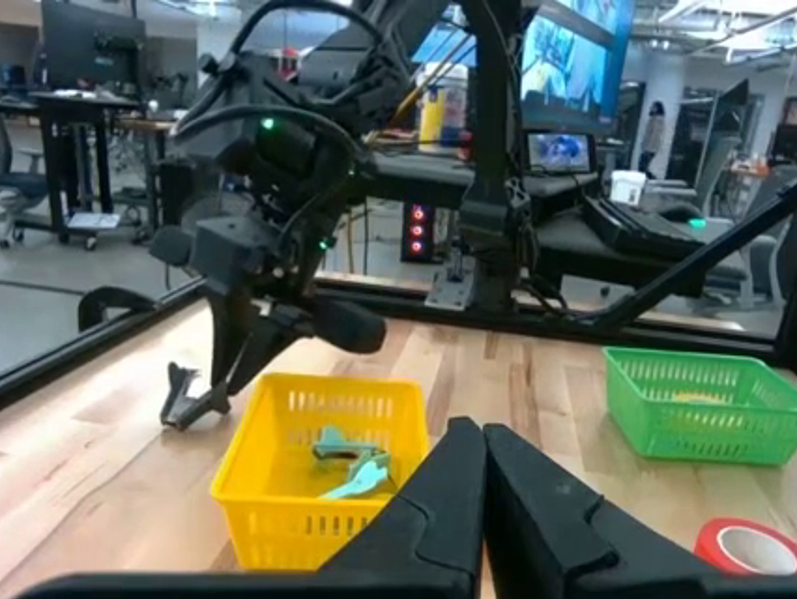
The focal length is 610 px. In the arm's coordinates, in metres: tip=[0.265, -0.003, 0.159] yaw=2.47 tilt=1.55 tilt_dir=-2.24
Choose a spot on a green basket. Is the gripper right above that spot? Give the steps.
Green basket: pixel (706, 409)
Going straight down, the gripper lands: below the image
Gap right in the image ≈ 0.226 m
Gap up in the image ≈ 0.336 m
Image right, in the arm's axes = (cos(yaw), sin(yaw)) = (cos(2.47), sin(2.47)) = (-0.783, 0.622)
Image up, in the arm's axes = (-sin(yaw), cos(yaw)) = (-0.622, -0.783)
Move = gap right * image right + gap up * image up = 0.226 * (-0.783, 0.622) + 0.336 * (-0.622, -0.783) = (-0.386, -0.123) m
Target = tip + move = (0.265, -0.003) + (-0.386, -0.123) = (-0.121, -0.126) m
Distance to move = sqrt((-0.386)^2 + (-0.123)^2) = 0.405 m
Lined up (within 0.02 m)? 0.405 >= 0.02, so no
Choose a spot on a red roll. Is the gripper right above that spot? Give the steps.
Red roll: pixel (743, 545)
Going straight down, the gripper lands: below the image
Gap right in the image ≈ 0.202 m
Gap up in the image ≈ 0.207 m
Image right, in the arm's axes = (cos(yaw), sin(yaw)) = (cos(2.47), sin(2.47)) = (-0.783, 0.622)
Image up, in the arm's axes = (-sin(yaw), cos(yaw)) = (-0.622, -0.783)
Move = gap right * image right + gap up * image up = 0.202 * (-0.783, 0.622) + 0.207 * (-0.622, -0.783) = (-0.287, -0.036) m
Target = tip + move = (0.265, -0.003) + (-0.287, -0.036) = (-0.022, -0.039) m
Distance to move = sqrt((-0.287)^2 + (-0.036)^2) = 0.289 m
Lined up (within 0.02 m)? 0.289 >= 0.02, so no
